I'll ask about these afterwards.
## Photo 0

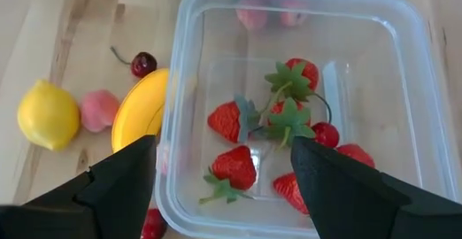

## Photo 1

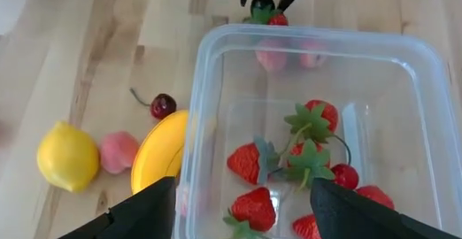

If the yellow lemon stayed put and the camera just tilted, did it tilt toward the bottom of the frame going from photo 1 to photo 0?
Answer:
Yes.
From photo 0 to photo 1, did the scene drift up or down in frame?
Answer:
Down.
